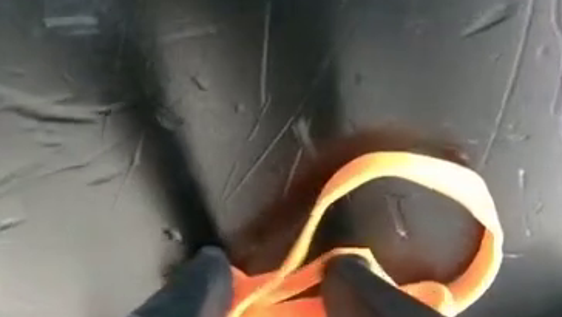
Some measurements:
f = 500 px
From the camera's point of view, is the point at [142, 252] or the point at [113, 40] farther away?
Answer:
the point at [142, 252]
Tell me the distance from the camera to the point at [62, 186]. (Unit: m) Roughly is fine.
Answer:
0.08m
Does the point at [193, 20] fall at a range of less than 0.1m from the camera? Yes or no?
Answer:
yes
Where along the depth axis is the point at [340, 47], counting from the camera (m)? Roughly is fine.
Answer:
0.08m
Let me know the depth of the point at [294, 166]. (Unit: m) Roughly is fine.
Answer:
0.09m
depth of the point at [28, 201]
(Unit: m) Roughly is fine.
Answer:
0.08m
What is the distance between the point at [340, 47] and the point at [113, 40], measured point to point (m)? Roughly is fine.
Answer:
0.03m
